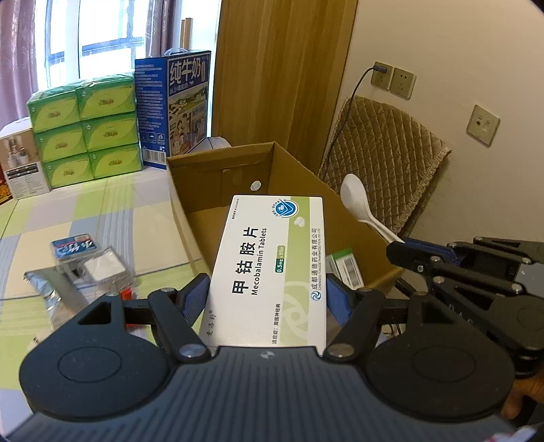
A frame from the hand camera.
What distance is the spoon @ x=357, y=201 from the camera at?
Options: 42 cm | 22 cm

22 cm

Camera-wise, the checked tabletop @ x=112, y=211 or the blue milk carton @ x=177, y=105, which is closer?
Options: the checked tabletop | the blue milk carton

the checked tabletop

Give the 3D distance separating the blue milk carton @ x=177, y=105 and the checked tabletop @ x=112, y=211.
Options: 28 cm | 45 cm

28 cm

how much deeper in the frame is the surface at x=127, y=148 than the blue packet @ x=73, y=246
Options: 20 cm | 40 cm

20 cm

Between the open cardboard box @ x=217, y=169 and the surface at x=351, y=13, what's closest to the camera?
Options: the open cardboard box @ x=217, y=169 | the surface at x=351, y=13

the open cardboard box @ x=217, y=169

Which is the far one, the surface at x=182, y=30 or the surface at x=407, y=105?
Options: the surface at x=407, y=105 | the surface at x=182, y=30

the surface at x=182, y=30

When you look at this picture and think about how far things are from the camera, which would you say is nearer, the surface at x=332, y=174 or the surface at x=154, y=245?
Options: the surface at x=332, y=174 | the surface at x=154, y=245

the surface at x=154, y=245

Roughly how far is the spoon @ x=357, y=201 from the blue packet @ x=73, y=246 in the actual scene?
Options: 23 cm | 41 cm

41 cm

